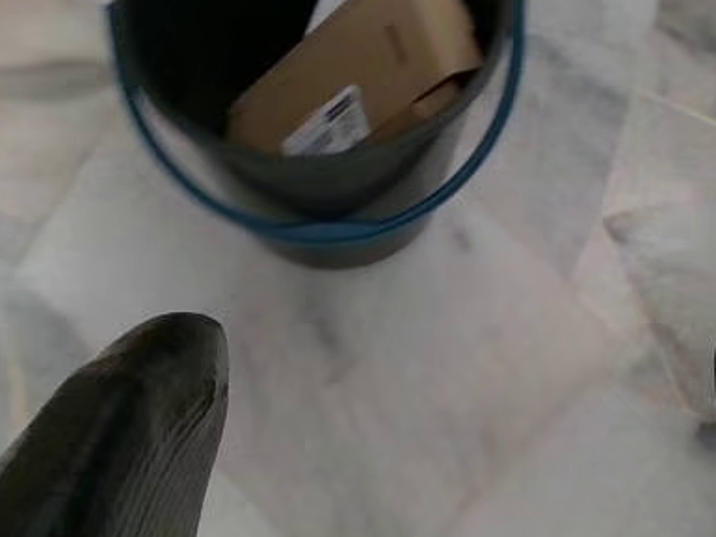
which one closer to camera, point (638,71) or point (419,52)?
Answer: point (419,52)
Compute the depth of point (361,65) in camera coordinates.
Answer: 642 mm
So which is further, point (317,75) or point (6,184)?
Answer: point (6,184)
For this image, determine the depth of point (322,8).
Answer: 685 mm
